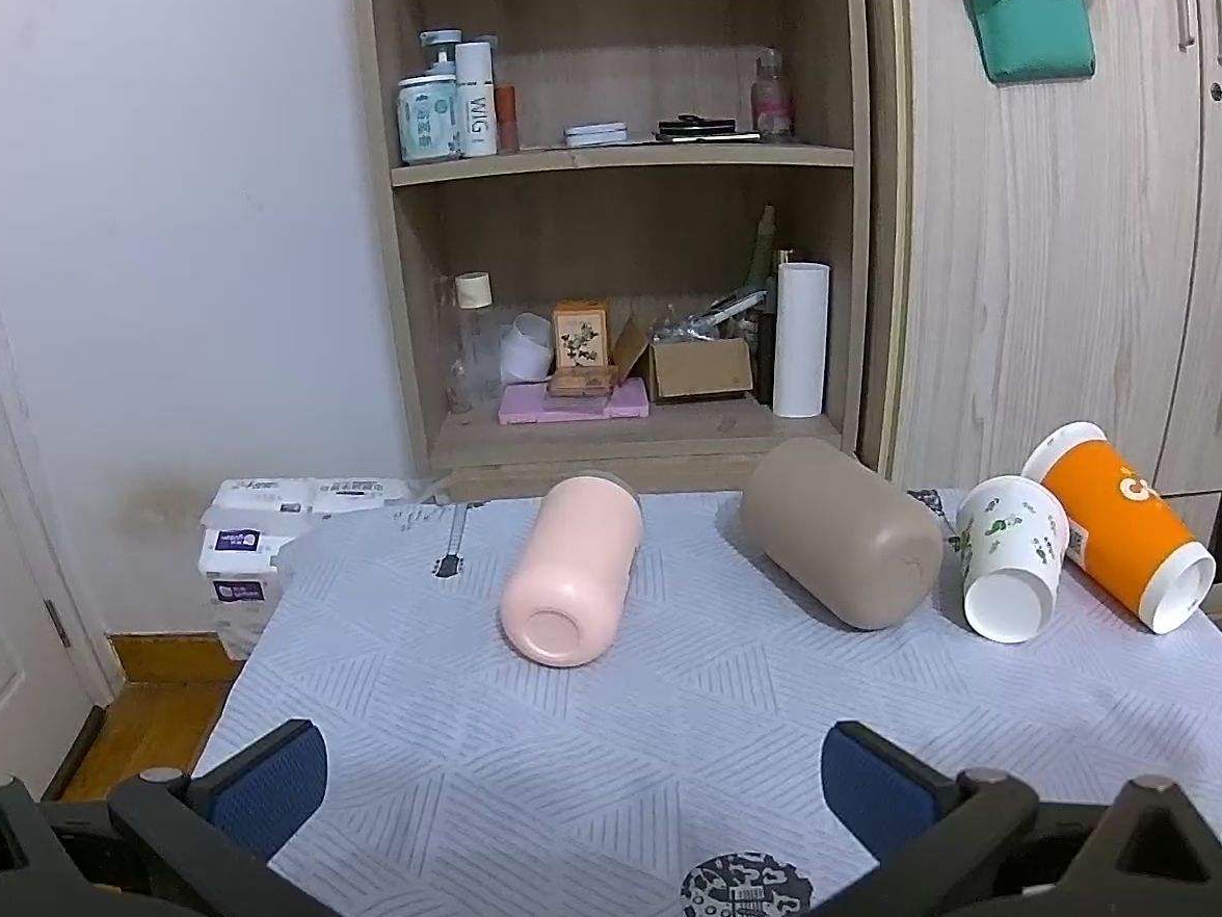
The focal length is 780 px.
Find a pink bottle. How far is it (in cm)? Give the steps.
Pixel: (564, 592)
Edge pixels: (521, 555), (627, 585)
Size in the image = √((627 − 521)² + (585 − 555)²) = 110 px
Actual size ≈ 5.4 cm
Depth = focal length × actual size / size in the image = 780 × 5.4 / 110 = 38.3 cm
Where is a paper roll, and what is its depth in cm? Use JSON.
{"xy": [801, 310], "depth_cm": 78.8}
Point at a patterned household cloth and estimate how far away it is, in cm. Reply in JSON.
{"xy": [639, 793], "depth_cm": 30.9}
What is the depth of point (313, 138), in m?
0.933
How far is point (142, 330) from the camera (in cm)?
107.5
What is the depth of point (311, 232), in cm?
100.5
